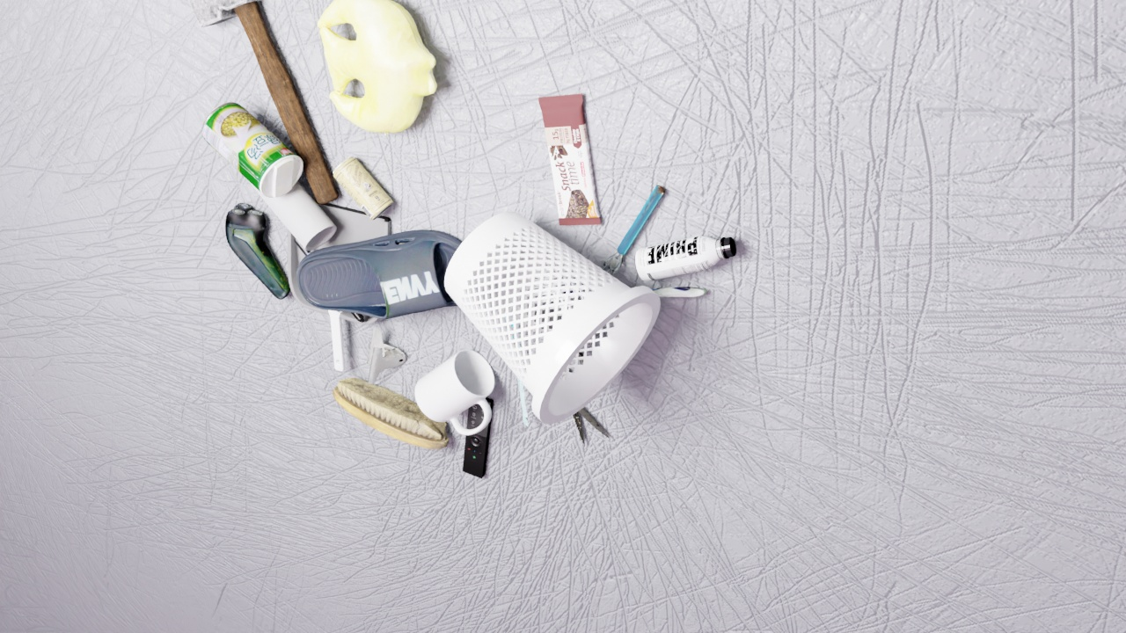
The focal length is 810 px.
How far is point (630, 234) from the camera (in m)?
0.955
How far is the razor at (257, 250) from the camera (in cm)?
118.5
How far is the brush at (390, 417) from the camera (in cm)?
123.0
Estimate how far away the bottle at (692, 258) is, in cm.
94.0
